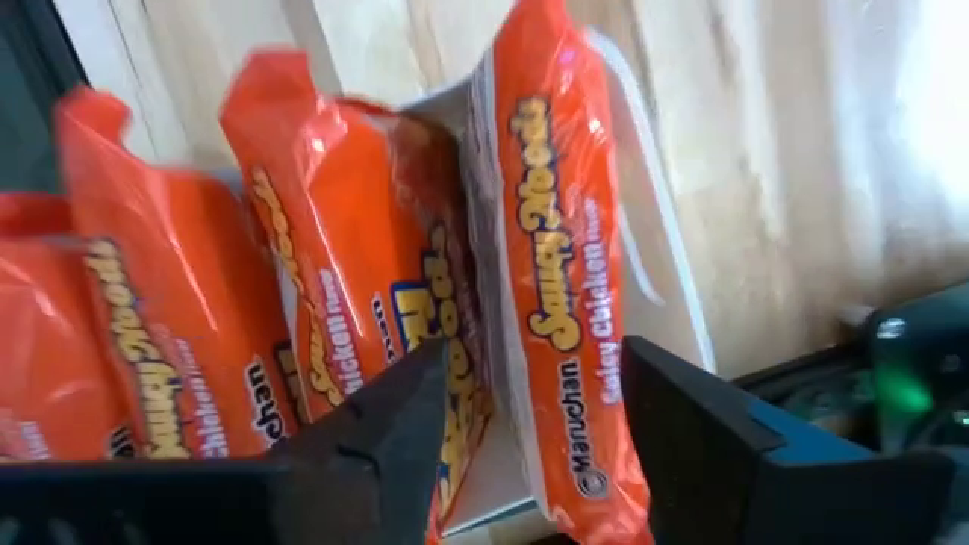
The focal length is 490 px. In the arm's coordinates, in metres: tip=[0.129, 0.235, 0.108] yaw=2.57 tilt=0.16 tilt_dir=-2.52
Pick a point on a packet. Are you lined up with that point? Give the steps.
Packet: pixel (348, 164)
Spot straight below the gripper: (531, 335)
Error right in the image ≈ -0.043 m
Error up in the image ≈ 0.041 m
Image right, in the arm's axes = (cos(yaw), sin(yaw)) = (cos(2.57), sin(2.57)) = (-0.841, 0.541)
Image up, in the arm's axes = (-sin(yaw), cos(yaw)) = (-0.541, -0.841)
Move = error right × image right + error up × image up = -0.043 × (-0.841, 0.541) + 0.041 × (-0.541, -0.841) = (0.014, -0.058) m
Target = tip + move = (0.129, 0.235) + (0.014, -0.058) = (0.143, 0.177) m
Distance to move = √(0.014² + (-0.058)²) = 0.060 m
Lined up (within 0.02 m)? 0.060 ≥ 0.02, so no
